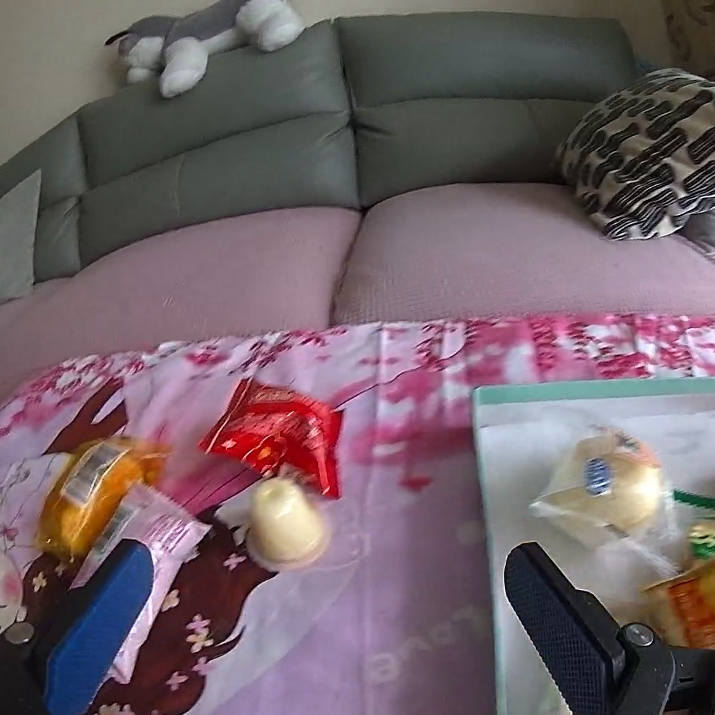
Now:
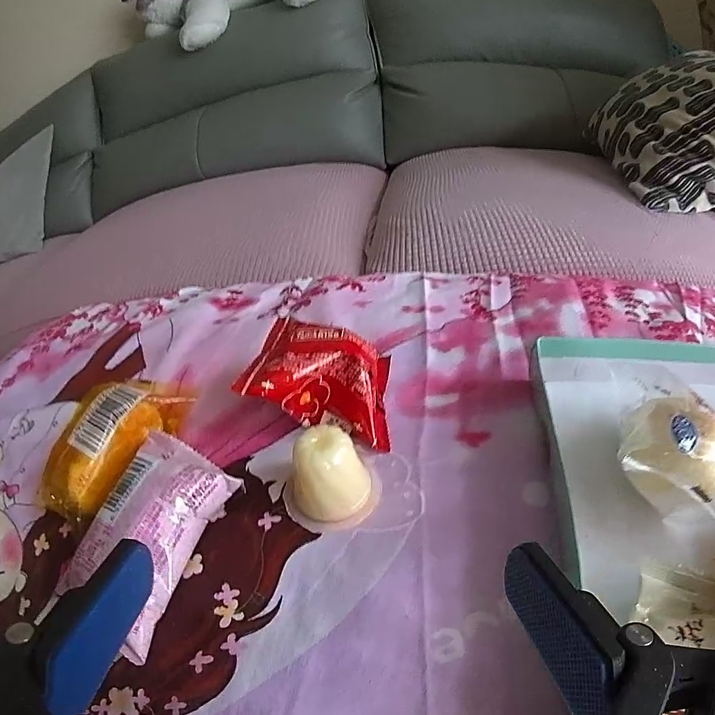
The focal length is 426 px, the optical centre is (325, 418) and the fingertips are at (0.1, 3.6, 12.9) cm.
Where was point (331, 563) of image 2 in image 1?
[285, 597]
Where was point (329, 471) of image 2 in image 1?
[281, 520]
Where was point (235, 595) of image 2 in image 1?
[206, 624]
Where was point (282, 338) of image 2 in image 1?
[244, 399]
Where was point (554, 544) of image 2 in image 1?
[483, 580]
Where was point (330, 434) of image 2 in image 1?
[281, 487]
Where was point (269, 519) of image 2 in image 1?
[234, 559]
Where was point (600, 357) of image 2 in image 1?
[542, 400]
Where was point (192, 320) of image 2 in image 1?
[170, 376]
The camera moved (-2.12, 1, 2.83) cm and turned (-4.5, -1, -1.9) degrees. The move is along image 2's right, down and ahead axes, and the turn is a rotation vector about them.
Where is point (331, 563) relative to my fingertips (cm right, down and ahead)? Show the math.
In image 1: (285, 597)
Lens distortion: too large to triangulate
Depth by eye ≈ 17.6 cm
Right of the camera ≈ 0.2 cm
Down from the camera ≈ 6.2 cm
From the fingertips = (right, down, depth) - fingertips = (0.2, 6.2, 17.6) - (0.1, 3.6, 12.9) = (0.1, 2.6, 4.7) cm
If I closed now, would that point be between the fingertips? no
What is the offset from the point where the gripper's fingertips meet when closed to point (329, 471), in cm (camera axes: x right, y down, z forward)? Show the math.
In image 1: (281, 520)
Lens distortion: small
Corrected for the turn = (281, 520) rotated by (4.5, 1, 1.9) degrees = (286, 484)
Parallax in x = 286 - 329 = -43 px
Pixels from centre = 286 - 325 = -39 px
Depth = (focal length * move right - pixels from centre * move ahead) / parallax = (426 * (-2.12) - (-39) * 2.83) / (-43) = (-903.12 - (-110.37)) / (-43) = -792.75 / (-43) = 18.4 cm
Right of the camera = (x - centre x) * depth / focal length = (329 - 325) * 18.4 / 426 = 0.2 cm
Down from the camera = (y - centre y) * depth / focal length = (471 - 418) * 18.4 / 426 = 2.3 cm
From the fingertips = (right, down, depth) - fingertips = (0.2, 2.3, 18.4) - (0.1, 3.6, 12.9) = (0.1, -1.3, 5.5) cm
If I closed now, would that point be between the fingertips? no
